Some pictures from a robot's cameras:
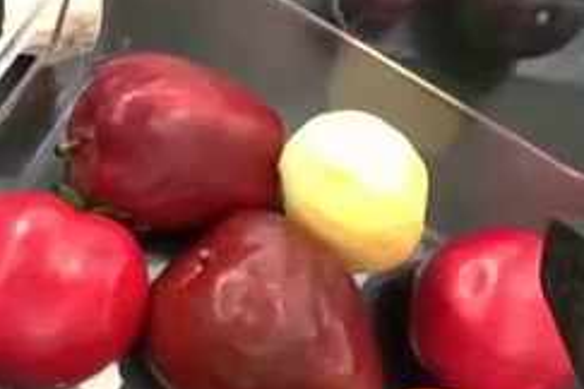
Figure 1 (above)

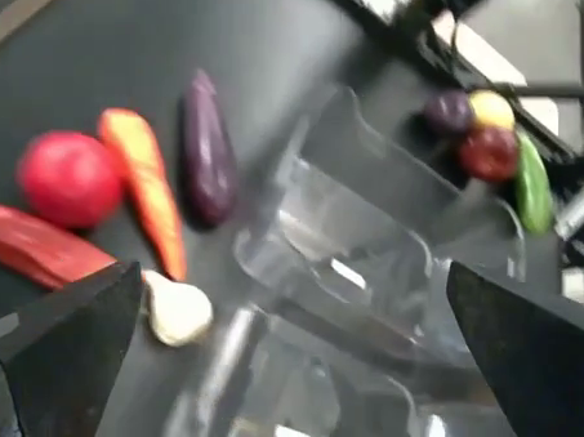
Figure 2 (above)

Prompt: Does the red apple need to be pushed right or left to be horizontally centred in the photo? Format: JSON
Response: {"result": "right"}

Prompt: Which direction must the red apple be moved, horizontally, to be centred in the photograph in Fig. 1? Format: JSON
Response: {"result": "right"}

